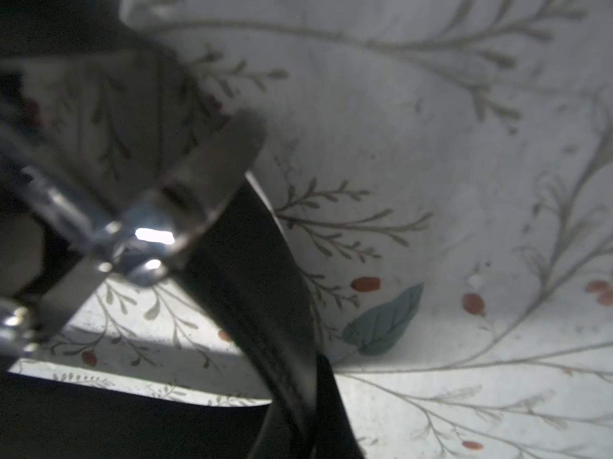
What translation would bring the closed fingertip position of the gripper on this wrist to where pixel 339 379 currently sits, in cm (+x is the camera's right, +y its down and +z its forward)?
(1.0, 0.5, 0.3)

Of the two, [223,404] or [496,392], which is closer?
[496,392]

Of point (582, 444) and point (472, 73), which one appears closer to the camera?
point (472, 73)

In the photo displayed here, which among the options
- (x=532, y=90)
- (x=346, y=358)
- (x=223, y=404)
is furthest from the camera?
(x=223, y=404)

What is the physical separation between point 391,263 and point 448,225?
1.8cm

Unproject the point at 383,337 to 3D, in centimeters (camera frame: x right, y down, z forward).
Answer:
(2.6, 3.4, 8.6)

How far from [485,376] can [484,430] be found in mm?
30

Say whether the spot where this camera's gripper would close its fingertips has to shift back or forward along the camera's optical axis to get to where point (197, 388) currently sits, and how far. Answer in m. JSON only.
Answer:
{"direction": "forward", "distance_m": 0.021}

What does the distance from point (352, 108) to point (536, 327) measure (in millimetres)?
80

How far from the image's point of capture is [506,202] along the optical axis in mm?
60

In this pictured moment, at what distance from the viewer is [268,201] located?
0.07 metres

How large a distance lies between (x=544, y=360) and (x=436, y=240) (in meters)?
0.06

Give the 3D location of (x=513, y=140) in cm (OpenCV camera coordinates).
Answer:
(4.5, -1.8, 5.4)

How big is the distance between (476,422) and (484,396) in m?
0.01

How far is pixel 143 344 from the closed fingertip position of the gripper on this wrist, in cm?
7.0

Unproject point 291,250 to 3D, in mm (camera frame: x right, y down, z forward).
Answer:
(-4, 6, 76)

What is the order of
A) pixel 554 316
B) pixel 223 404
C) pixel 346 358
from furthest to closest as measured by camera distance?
pixel 223 404, pixel 346 358, pixel 554 316

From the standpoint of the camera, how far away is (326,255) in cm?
7.5

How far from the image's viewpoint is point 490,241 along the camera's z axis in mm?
65

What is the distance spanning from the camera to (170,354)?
10.8cm

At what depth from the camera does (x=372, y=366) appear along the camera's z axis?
93 millimetres

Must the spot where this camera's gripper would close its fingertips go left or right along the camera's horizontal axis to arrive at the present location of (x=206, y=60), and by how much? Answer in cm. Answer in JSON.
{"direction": "left", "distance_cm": 2.4}

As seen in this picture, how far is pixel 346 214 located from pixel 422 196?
1.9cm

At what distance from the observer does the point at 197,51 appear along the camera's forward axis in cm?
5.6

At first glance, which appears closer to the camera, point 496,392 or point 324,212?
point 324,212

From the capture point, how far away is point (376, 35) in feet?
0.16

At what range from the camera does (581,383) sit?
0.08m
